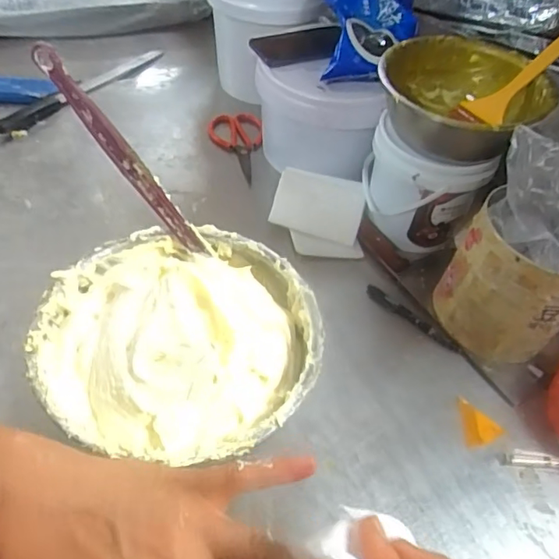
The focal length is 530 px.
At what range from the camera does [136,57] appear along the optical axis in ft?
3.691

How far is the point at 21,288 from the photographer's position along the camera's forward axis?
26.54 inches

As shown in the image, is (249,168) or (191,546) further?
(249,168)

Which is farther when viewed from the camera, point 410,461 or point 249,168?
point 249,168

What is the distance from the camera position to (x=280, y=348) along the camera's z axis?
0.533 metres

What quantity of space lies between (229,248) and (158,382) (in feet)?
0.618

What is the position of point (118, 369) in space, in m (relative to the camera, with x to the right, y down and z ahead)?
(-0.146, 0.081, 0.476)

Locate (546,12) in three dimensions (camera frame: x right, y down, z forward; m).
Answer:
(0.357, -0.357, 0.718)

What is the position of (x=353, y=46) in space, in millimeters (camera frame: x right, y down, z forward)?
(102, -320, 733)

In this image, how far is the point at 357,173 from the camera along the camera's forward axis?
830mm

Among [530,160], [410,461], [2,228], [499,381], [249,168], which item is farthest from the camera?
[249,168]

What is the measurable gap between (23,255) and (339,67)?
505 millimetres

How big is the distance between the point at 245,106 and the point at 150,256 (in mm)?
503

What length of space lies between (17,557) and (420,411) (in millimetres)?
461

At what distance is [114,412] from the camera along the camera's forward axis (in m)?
0.458

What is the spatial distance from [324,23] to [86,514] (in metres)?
0.835

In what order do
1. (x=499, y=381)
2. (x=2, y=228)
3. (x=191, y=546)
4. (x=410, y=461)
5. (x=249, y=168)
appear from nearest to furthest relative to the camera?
(x=191, y=546)
(x=410, y=461)
(x=499, y=381)
(x=2, y=228)
(x=249, y=168)

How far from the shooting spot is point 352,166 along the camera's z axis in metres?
0.824

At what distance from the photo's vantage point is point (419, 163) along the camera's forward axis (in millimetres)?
652

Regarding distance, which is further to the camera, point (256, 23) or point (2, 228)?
point (256, 23)

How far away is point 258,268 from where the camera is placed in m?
0.589

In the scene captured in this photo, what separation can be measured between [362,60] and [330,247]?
0.260m

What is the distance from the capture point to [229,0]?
87.1 centimetres
